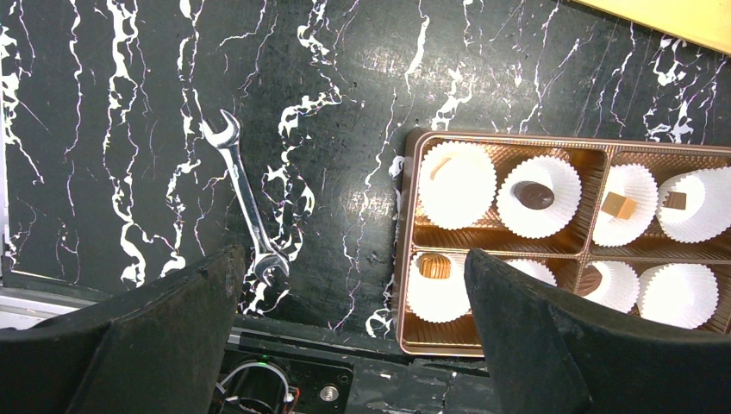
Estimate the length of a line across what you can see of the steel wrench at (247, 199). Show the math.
True size ≈ 13.8 cm
Opposite edges: (222, 131), (272, 266)
Size in pixels = √((272 − 222)² + (266 − 131)²) = 144 px
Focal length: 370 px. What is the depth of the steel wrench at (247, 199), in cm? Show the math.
Distance = focal length × true size ÷ size in pixels = 370 × 13.8 ÷ 144 = 35.5 cm
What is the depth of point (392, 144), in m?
0.344
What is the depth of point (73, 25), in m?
0.310
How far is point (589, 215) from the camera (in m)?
0.319
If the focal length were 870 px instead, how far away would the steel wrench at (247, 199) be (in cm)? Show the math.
Distance = focal length × true size ÷ size in pixels = 870 × 13.8 ÷ 144 = 83.4 cm
